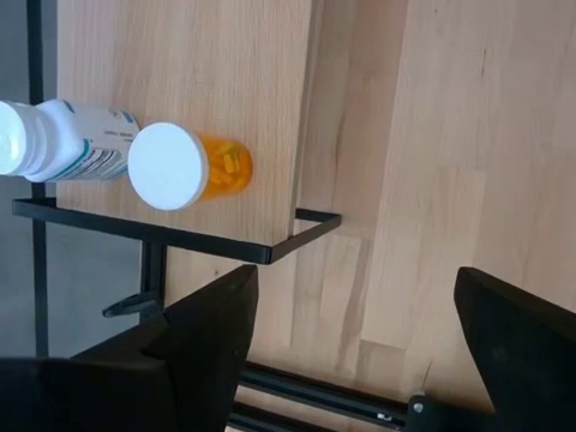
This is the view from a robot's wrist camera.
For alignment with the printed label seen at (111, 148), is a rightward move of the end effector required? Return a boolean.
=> False
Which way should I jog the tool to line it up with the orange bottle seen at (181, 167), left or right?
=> left
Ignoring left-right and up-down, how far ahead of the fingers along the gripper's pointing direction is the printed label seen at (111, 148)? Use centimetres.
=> 15.5
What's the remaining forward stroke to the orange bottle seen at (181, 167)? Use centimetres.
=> 10.2
